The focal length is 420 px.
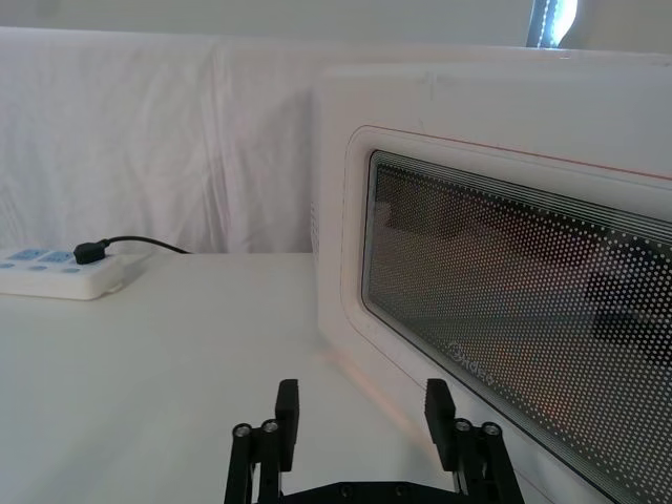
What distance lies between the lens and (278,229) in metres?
0.677

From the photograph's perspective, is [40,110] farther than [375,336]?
Yes

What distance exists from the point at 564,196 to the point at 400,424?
205 mm

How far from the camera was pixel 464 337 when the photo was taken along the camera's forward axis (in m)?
0.251

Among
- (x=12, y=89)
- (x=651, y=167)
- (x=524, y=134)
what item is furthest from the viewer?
(x=12, y=89)

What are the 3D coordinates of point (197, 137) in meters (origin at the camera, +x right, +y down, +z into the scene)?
(-0.207, -0.169, 0.607)

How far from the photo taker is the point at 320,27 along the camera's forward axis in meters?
0.774

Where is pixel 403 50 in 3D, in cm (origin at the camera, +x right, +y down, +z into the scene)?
(9.4, -29.5, 60.6)

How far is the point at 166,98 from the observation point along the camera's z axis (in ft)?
1.904

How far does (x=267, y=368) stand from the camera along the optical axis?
36.8cm

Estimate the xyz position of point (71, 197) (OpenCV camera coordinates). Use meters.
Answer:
(-0.400, -0.081, 0.616)

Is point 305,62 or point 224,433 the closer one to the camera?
point 224,433

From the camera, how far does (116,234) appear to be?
645 mm

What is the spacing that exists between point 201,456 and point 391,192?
8.67 inches

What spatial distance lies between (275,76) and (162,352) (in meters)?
0.409

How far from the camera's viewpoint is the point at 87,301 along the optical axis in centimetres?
47.2

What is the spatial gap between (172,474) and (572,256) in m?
0.265

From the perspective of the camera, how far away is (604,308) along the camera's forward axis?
180mm

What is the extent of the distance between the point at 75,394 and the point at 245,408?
0.456 ft

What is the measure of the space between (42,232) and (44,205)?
4.5 centimetres

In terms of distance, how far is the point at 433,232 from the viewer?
0.859 ft

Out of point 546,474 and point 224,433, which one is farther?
point 224,433

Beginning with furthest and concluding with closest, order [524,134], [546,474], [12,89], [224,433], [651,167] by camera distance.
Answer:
[12,89], [224,433], [546,474], [524,134], [651,167]
